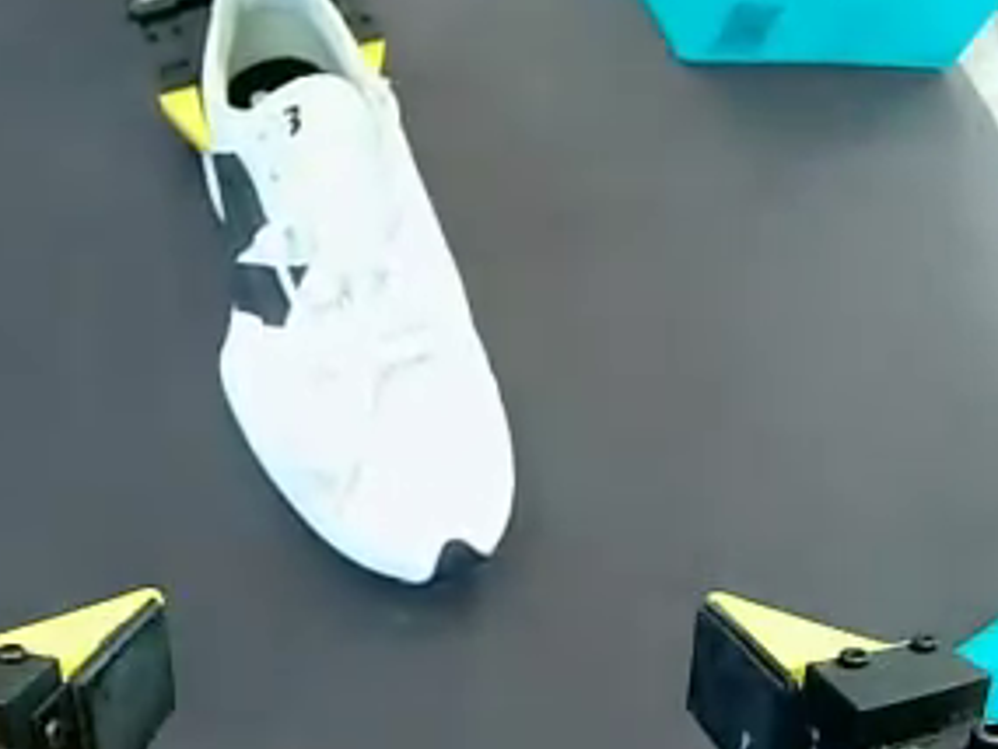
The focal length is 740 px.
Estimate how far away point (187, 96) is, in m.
0.345
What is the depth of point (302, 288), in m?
0.284
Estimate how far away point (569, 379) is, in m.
0.358
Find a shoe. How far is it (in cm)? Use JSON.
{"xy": [358, 379], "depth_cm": 27.4}
